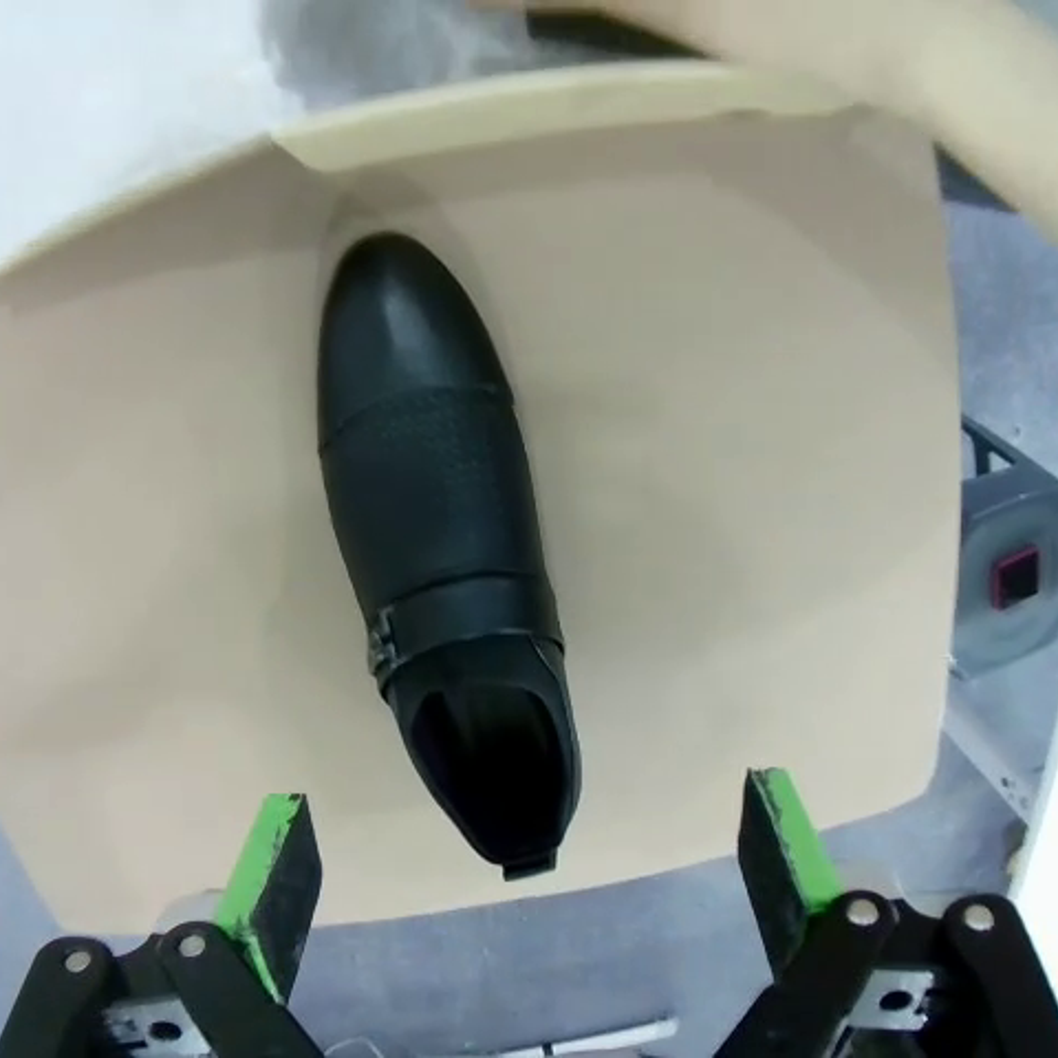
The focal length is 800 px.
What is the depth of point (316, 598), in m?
0.375
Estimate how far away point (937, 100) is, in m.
0.186
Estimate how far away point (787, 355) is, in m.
0.320
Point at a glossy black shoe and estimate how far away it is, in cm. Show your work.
Pixel: (428, 486)
Edge pixels: (375, 236), (513, 878)
Span in the image = √((513 − 375)² + (878 − 236)²) = 657 px
True span ≈ 25.9 cm
Distance = focal length × true span ÷ span in the image = 800 × 25.9 ÷ 657 = 31.5 cm
